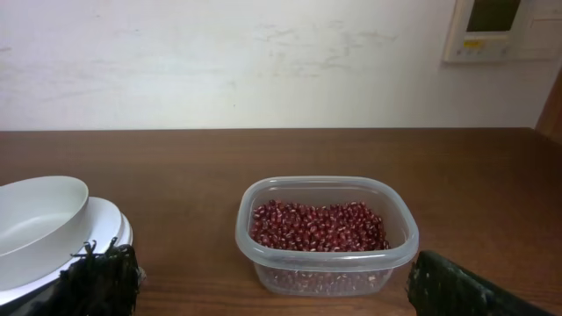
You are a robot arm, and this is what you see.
> What's the distance between the gripper's fingertips and the bowl at pixel (44, 225)? A rough figure will do.
33 cm
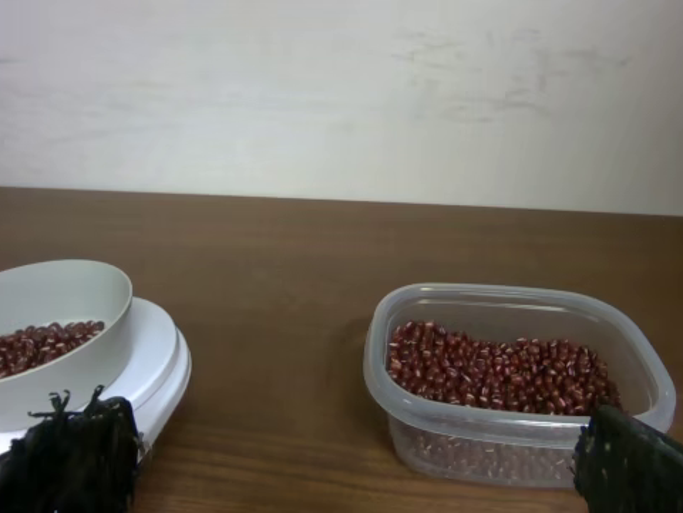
> What's the distance between the gripper's fingertips and the bowl at pixel (63, 291)? A rough figure will do.
31 cm
